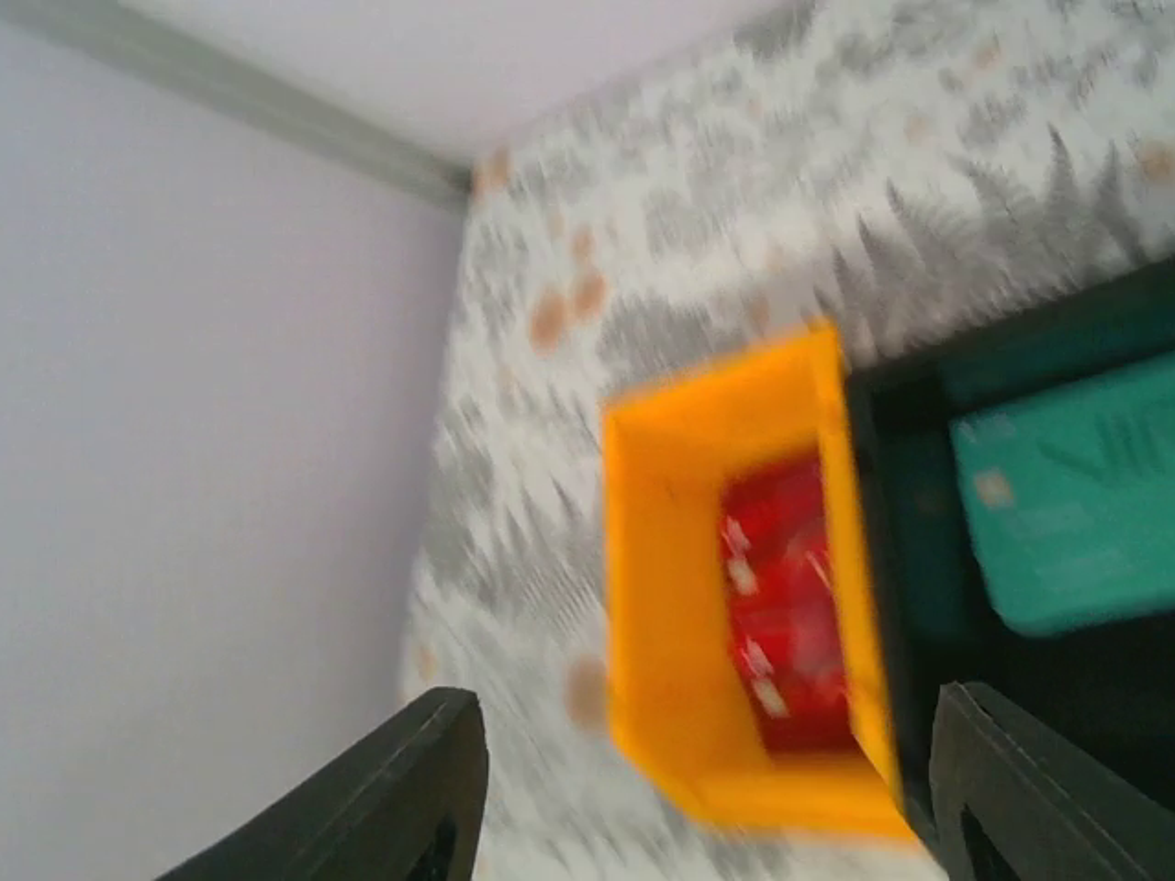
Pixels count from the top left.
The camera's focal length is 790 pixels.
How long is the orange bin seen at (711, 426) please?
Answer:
0.18 m
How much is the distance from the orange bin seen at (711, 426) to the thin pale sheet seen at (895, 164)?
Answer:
0.15 m
